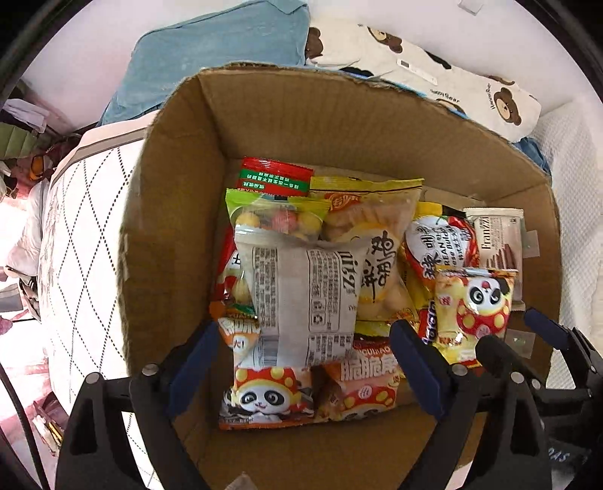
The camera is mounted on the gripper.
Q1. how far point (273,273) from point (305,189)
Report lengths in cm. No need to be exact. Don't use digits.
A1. Nine centimetres

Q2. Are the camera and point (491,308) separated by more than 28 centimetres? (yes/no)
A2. No

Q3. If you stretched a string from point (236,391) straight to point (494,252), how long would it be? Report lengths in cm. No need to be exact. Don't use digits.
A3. Twenty-seven centimetres

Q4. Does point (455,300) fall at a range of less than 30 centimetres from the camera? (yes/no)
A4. Yes

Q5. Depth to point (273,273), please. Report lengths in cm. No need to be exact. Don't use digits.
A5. Twelve centimetres

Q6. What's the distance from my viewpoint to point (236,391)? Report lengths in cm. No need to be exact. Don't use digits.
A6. Thirteen centimetres

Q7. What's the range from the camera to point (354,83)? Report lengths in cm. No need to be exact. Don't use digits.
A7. Ten centimetres

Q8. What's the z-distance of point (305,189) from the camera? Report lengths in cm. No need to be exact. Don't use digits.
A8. Eighteen centimetres

